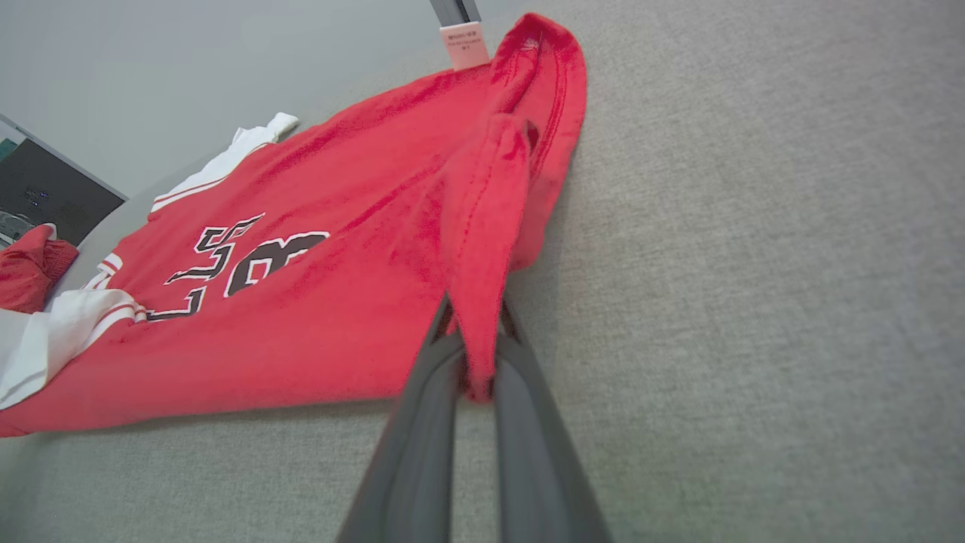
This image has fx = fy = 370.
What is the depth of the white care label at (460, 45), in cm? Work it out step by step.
True span ≈ 2.3 cm
Edges: (447, 49), (483, 39)
Apparent span = √((483 − 447)² + (49 − 39)²) = 37 px
Distance = focal length × true span / apparent span = 370 × 2.3 / 37 = 23.0 cm
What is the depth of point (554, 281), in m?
0.145
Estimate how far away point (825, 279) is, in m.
0.111
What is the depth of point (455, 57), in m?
0.235
